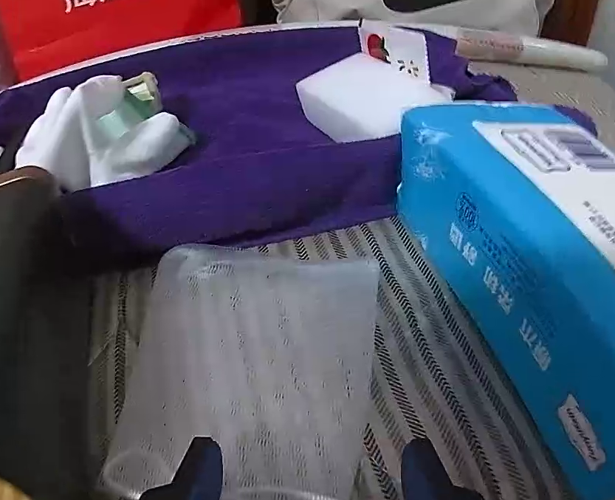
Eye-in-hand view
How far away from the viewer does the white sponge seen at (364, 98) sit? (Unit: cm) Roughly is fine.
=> 23 cm
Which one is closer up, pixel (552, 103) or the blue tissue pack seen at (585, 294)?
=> the blue tissue pack seen at (585, 294)
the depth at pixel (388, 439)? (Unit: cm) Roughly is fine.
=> 13 cm
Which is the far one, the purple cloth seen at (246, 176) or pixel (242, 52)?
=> pixel (242, 52)
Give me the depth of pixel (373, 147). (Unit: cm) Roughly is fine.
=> 19 cm
